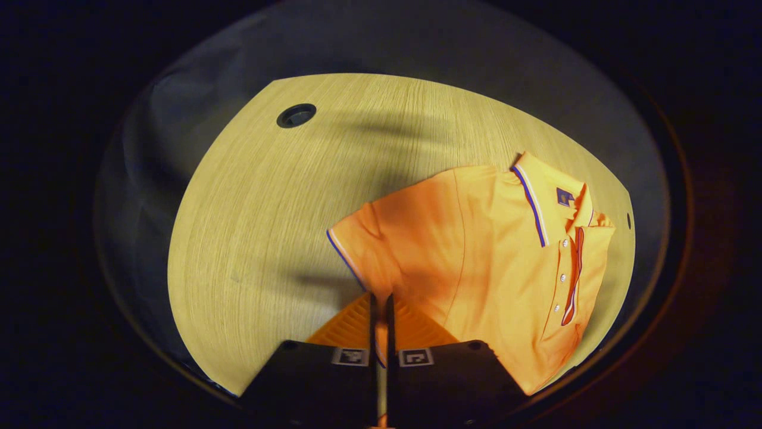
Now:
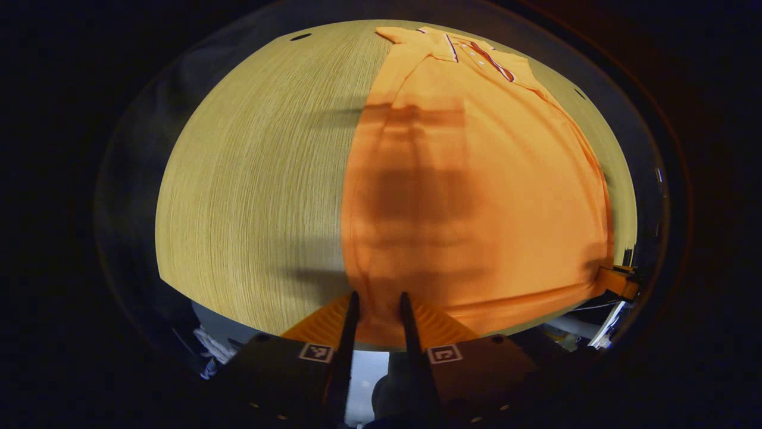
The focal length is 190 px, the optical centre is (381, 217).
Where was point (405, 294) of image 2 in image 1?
moved
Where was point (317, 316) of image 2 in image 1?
on the gripper
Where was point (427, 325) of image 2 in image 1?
on the gripper
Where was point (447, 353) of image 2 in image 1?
on the gripper
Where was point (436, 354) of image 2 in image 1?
on the gripper
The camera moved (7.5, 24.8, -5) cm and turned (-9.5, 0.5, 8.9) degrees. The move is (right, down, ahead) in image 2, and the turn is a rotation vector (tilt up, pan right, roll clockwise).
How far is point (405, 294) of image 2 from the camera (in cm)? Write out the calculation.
Same point in image 1: it moved, so can't triangulate
Depth ≈ 13.4 cm
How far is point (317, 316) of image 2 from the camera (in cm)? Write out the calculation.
Same point in image 1: it moves with the camera, so can't triangulate
Depth ≈ 9.6 cm
